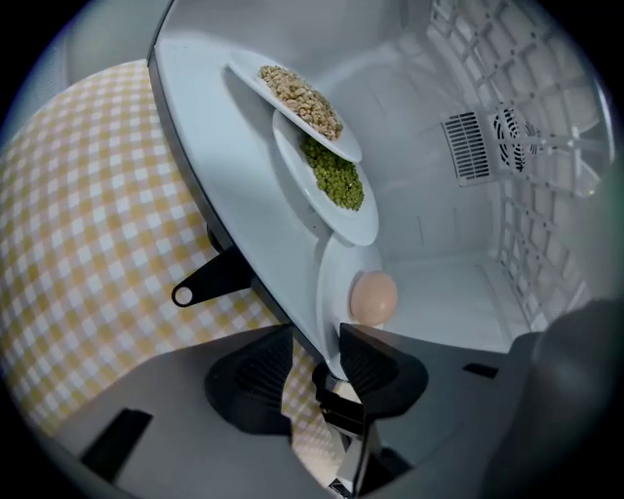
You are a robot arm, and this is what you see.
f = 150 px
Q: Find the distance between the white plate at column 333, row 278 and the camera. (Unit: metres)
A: Roughly 0.116 metres from the viewpoint.
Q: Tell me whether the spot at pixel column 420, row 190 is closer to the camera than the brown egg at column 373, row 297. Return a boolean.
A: False
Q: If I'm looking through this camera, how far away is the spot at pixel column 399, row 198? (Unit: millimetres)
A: It's 195 millimetres away.
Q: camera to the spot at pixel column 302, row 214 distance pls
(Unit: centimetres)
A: Its depth is about 9.7 centimetres.
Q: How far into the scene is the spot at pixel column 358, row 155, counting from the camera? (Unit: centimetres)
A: Estimated at 12.1 centimetres.
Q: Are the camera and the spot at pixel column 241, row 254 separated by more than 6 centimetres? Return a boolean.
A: True
